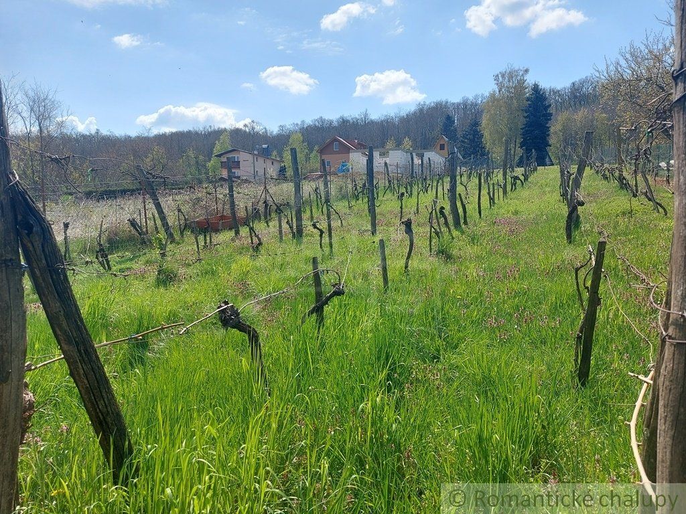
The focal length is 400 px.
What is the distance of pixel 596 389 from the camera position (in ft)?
10.2

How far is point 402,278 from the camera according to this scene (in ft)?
21.2

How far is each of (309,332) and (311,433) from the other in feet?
4.35

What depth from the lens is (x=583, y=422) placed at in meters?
2.78

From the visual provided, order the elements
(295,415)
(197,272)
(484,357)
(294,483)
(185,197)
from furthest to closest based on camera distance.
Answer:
1. (185,197)
2. (197,272)
3. (484,357)
4. (295,415)
5. (294,483)

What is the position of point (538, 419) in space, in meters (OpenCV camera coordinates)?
(1.22, 1.01, 2.52)

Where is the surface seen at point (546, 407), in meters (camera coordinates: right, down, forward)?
(1.34, 0.99, 2.67)

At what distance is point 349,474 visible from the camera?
2.30 m

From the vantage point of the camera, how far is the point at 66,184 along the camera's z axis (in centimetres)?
304

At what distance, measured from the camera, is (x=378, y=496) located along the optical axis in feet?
7.04

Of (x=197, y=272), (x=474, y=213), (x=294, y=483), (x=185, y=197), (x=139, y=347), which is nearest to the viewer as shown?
(x=294, y=483)

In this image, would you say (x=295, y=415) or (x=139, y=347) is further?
(x=139, y=347)

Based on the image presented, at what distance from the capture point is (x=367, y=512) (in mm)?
2105

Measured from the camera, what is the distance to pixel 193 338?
415 centimetres

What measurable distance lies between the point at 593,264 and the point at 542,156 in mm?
61193

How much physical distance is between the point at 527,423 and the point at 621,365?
5.18 feet

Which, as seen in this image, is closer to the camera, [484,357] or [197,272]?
[484,357]

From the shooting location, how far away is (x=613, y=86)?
1680cm

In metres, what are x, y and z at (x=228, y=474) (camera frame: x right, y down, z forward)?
(-0.57, 1.08, 2.01)

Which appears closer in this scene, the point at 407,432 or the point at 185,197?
the point at 407,432

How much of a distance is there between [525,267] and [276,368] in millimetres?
4939

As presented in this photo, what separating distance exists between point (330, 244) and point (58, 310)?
25.6 feet

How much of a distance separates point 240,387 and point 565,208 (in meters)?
13.1
